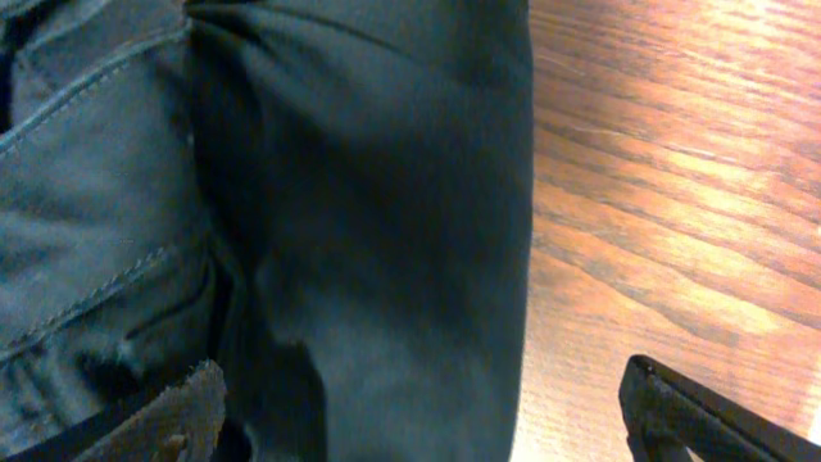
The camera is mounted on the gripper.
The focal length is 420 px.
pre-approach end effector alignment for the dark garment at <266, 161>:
6.0 centimeters to the left, 2.3 centimeters up
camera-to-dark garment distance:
17.0 centimeters
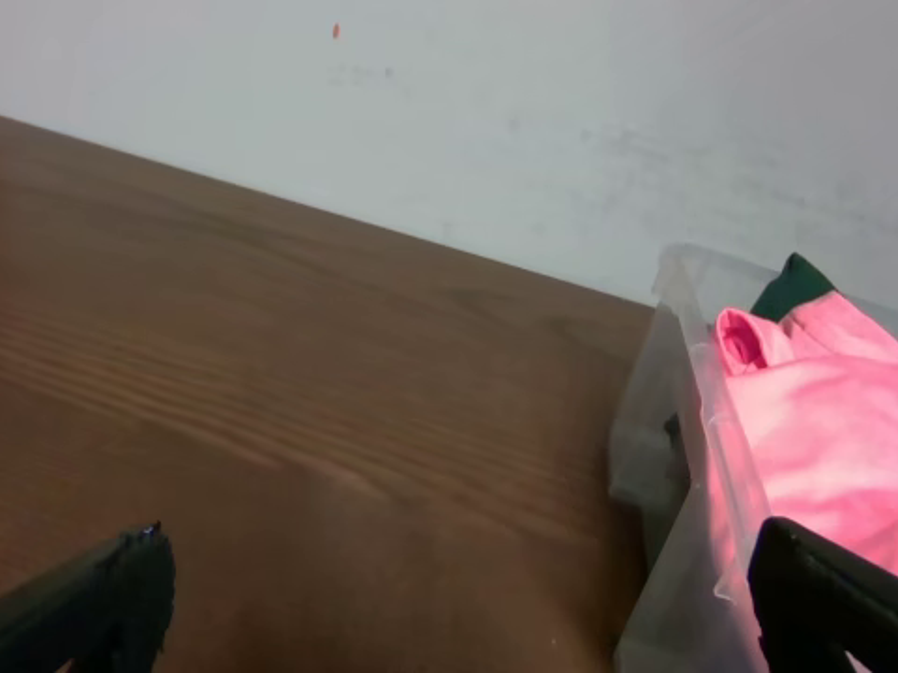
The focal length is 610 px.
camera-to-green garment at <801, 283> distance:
33.2 centimeters
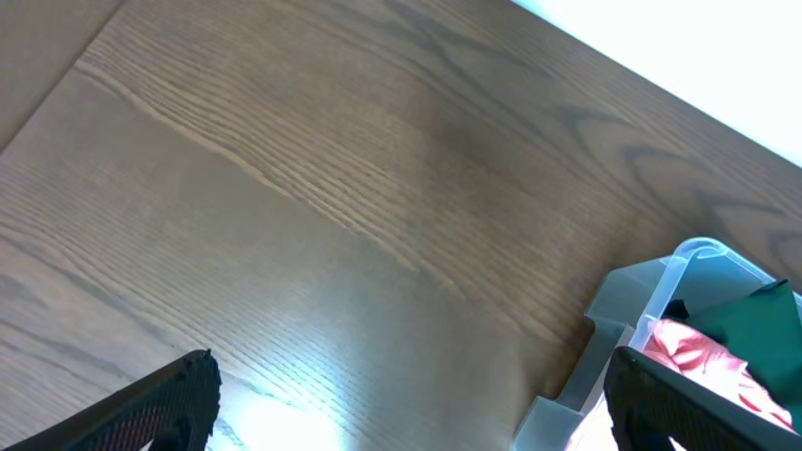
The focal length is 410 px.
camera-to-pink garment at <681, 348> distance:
33.6 centimeters
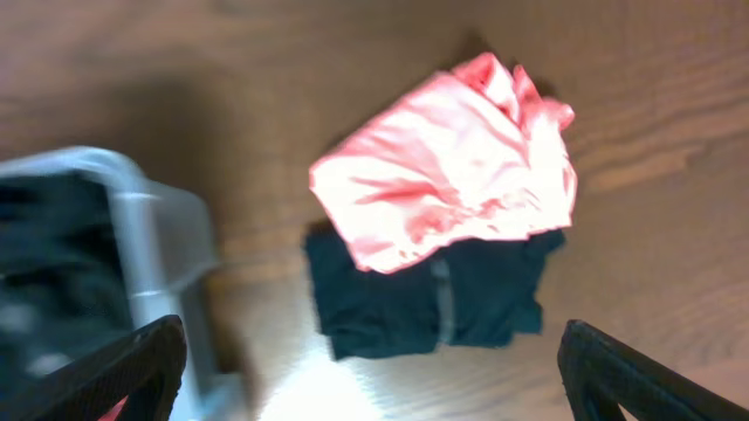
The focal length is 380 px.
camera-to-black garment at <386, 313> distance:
31.4 centimeters
